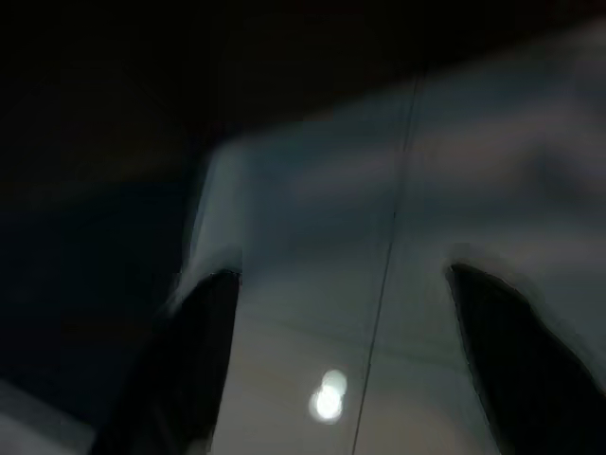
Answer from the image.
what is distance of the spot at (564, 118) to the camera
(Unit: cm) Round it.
81 cm

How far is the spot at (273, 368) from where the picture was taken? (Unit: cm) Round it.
82 cm

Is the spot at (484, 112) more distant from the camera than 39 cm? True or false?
true

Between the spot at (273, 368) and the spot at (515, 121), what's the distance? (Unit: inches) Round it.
29 in

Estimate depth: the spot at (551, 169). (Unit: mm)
797 mm

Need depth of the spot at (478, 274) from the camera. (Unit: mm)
100 mm

